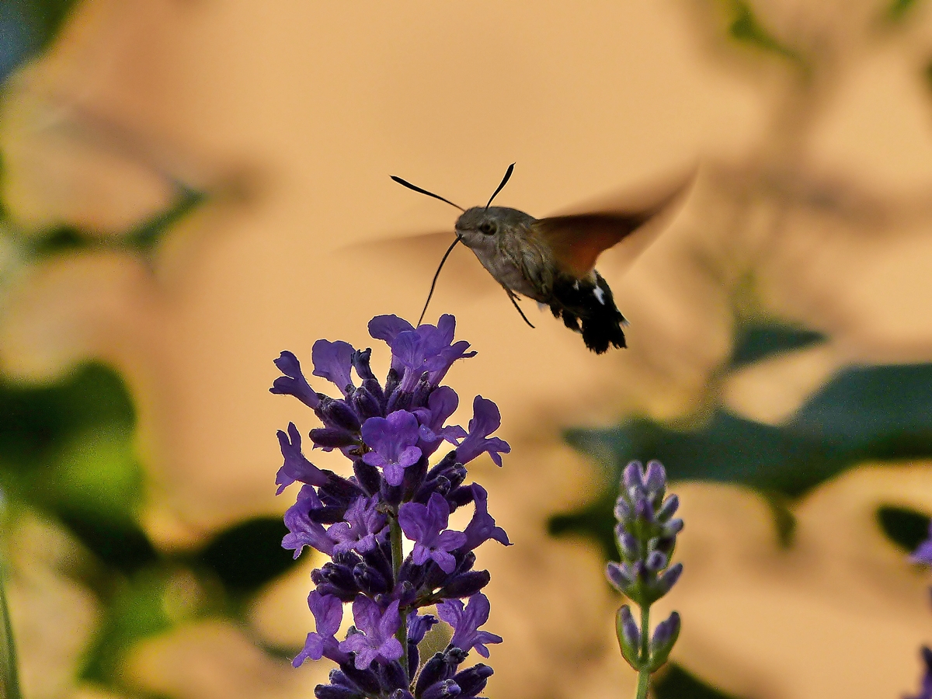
the hummingbird hawk-moth further than 10 cm from cam
A: Yes
B: No
Answer: A
Which lies at a shorter distance from the camera: the surface at (13, 115) or the surface at (829, 422)?
A: the surface at (829, 422)
B: the surface at (13, 115)
Answer: A
Tell me how far it is between the surface at (13, 115) and the hummingbird hawk-moth near (551, 258).
A: 16 cm
B: 50 cm
C: 9 cm
D: 28 cm
Answer: A
